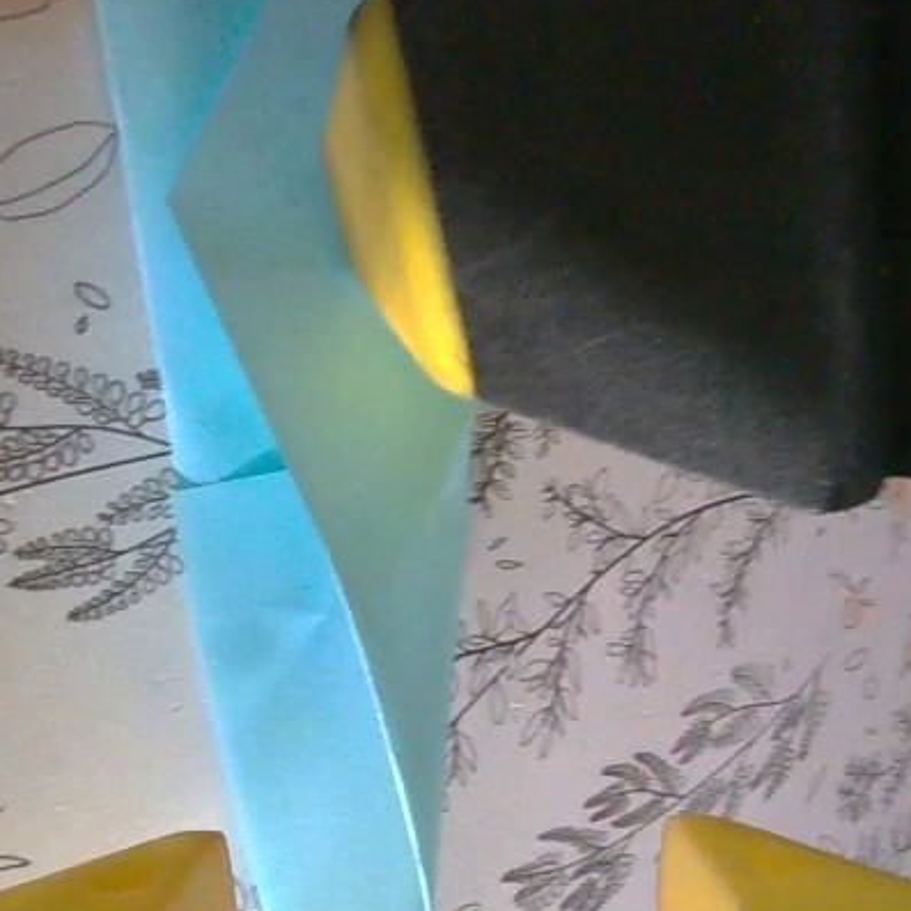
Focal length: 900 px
Q1. Tell me which way, left or right, the TCP should go for the paper located at (338, 811).
A1. left

Q2. please estimate depth for the paper located at (338, 811)
Use meters.
A2. 0.134

